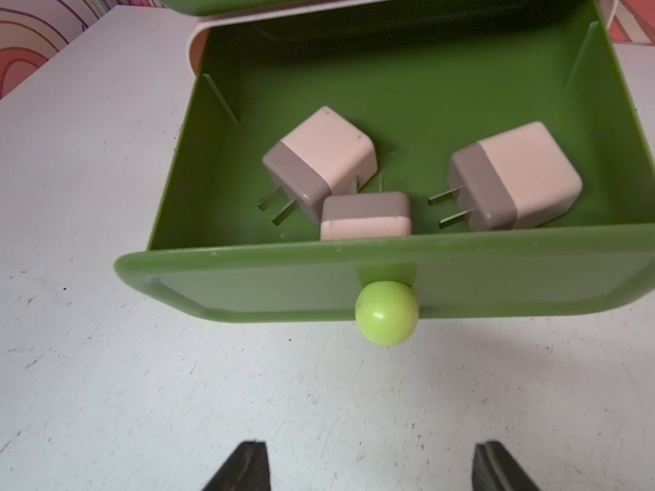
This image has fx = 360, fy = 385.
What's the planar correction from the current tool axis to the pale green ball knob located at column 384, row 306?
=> 1 millimeter right and 21 millimeters up
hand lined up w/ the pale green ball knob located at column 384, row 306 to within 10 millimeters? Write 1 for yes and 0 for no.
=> 0
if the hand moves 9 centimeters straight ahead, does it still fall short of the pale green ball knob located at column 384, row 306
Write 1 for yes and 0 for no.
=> 0
